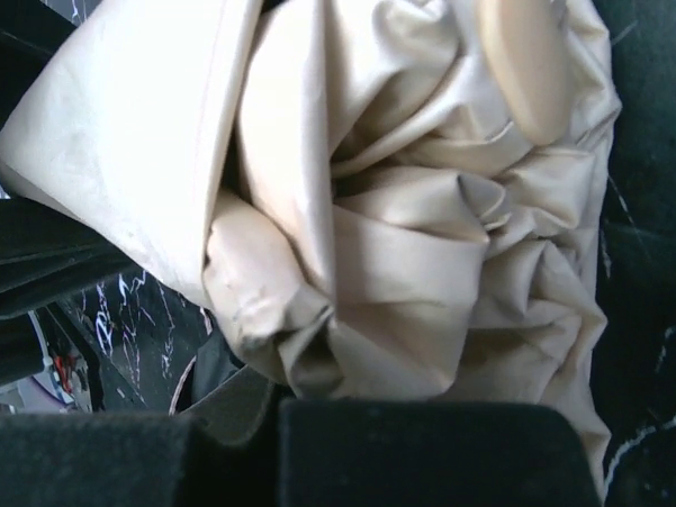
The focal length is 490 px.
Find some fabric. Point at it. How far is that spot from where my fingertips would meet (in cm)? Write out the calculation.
Where the fingertips would meet: at (295, 332), depth ≈ 14.9 cm
Fabric: at (391, 278), depth ≈ 6.8 cm
Forward = object depth - fingertip depth = 6.8 - 14.9 = -8.1 cm
Right of the fingertips ≈ 1.8 cm
Down from the fingertips ≈ -1.7 cm
Straight-line distance = √(forward² + right² + down²) = √((-8.1)² + 1.8² + (-1.7)²) = 8.5 cm
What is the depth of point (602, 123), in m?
0.079
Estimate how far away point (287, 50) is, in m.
0.060
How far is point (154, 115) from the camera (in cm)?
7.4
